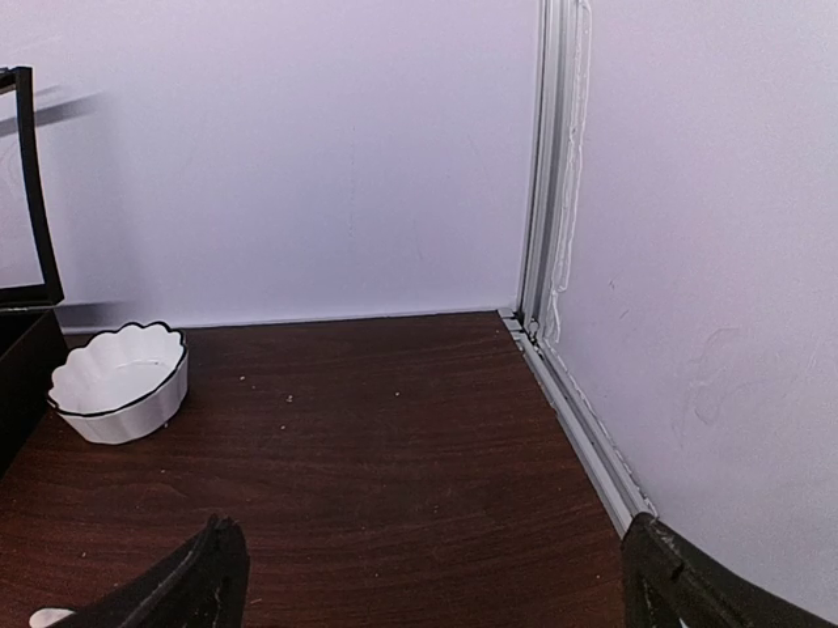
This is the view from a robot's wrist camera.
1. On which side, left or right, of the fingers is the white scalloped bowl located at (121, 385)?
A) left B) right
A)
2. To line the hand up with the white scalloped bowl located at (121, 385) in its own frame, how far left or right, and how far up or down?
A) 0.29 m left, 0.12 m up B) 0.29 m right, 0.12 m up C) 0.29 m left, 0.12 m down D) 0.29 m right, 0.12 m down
C)
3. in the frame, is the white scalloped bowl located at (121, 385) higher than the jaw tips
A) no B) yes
B)
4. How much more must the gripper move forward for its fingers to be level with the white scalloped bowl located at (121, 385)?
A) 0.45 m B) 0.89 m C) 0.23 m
C)
